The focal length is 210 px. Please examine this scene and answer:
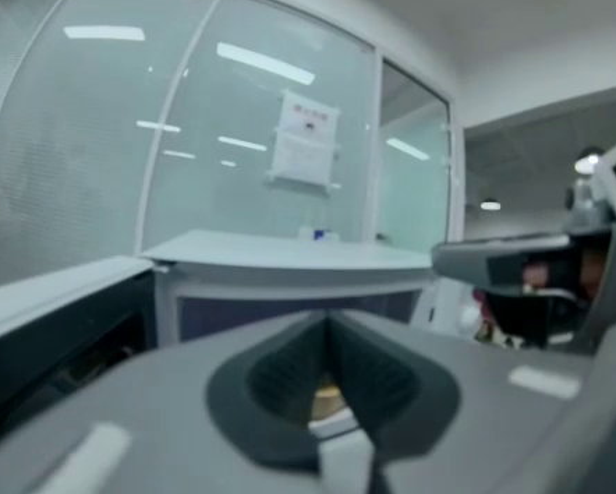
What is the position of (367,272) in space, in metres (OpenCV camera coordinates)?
(0.060, 0.027, 0.212)

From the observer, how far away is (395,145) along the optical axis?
1262mm

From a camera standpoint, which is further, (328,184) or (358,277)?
(328,184)

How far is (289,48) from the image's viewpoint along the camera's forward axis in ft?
2.737

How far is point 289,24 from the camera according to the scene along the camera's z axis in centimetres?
80.2

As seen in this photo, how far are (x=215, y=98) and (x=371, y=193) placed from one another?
0.928 meters

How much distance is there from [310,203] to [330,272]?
0.849 m

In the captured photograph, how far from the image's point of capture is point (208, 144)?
807mm

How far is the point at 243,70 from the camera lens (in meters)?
0.786

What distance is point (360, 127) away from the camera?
105.1 cm

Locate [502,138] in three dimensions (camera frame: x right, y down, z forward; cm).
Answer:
(377.1, -193.6, 274.6)

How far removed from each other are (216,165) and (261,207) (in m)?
0.272

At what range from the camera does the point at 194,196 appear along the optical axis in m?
0.829

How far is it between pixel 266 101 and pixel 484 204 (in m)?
5.698

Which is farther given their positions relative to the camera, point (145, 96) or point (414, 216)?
point (414, 216)

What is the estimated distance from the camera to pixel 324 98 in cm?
94.8

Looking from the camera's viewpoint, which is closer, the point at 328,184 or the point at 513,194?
the point at 328,184
